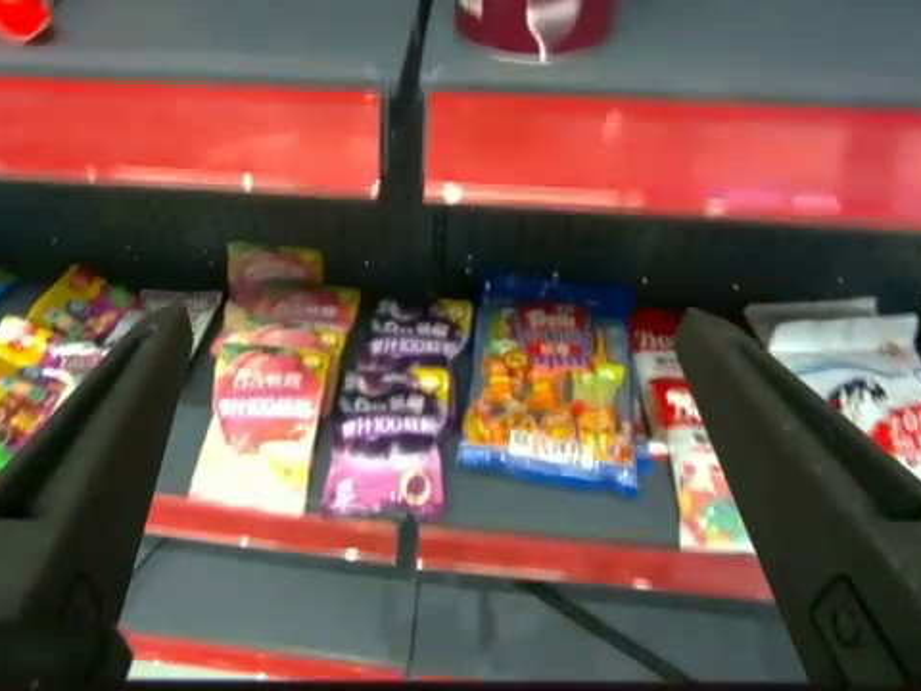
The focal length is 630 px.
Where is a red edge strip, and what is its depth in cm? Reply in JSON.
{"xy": [893, 169], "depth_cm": 22.5}
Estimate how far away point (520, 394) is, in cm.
58.9
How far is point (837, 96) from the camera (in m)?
0.220
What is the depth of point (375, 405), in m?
0.610
